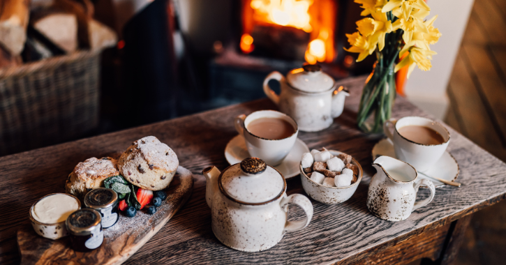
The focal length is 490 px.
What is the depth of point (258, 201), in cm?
66.7
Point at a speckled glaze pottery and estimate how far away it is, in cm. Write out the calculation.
Pixel: (251, 205)
Opposite edges: (202, 173), (301, 229)
Size in pixels = sqrt((301 - 202)^2 + (229 - 173)^2) = 114 px
Physical size: about 15.8 cm
Depth = focal length * physical size / size in pixels = 490 * 15.8 / 114 = 67.9 cm
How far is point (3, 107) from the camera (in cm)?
126.2
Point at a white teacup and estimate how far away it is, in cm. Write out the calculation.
Pixel: (414, 148)
Opposite edges: (383, 124), (441, 155)
Size in pixels = sqrt((441 - 383)^2 + (155 - 124)^2) = 66 px
Physical size: about 11.1 cm
Depth = focal length * physical size / size in pixels = 490 * 11.1 / 66 = 82.4 cm
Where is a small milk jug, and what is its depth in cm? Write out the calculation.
Pixel: (396, 190)
Opposite edges: (390, 157), (400, 220)
Size in pixels = sqrt((400 - 390)^2 + (220 - 157)^2) = 64 px
Physical size: about 9.9 cm
Depth = focal length * physical size / size in pixels = 490 * 9.9 / 64 = 75.8 cm
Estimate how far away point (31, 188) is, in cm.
80.5
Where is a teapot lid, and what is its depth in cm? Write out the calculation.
Pixel: (252, 182)
Opposite edges: (218, 180), (285, 184)
Size in pixels = sqrt((285 - 218)^2 + (184 - 180)^2) = 67 px
Physical size: about 9.3 cm
Depth = focal length * physical size / size in pixels = 490 * 9.3 / 67 = 68.0 cm
